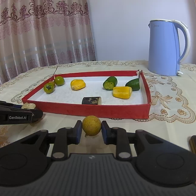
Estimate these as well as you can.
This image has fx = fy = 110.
distance camera the point at 22,68
a: 153 cm
b: 261 cm
c: 90 cm
c
distance camera the red tray located at 95,110
a: 14 cm
b: 9 cm
c: 21 cm
c
distance camera the blue electric kettle located at 165,48
a: 22 cm
b: 35 cm
c: 14 cm
d: 8 cm
b
distance camera the round yellow fruit located at 91,126
a: 13 cm
b: 24 cm
a
distance camera the point at 144,65
a: 76 cm
b: 112 cm
c: 163 cm
d: 52 cm
d
distance camera the point at 85,27
a: 122 cm
b: 219 cm
a
Checking: how far is the point at 128,75 from my camera right now?
a: 18 cm
b: 35 cm
b
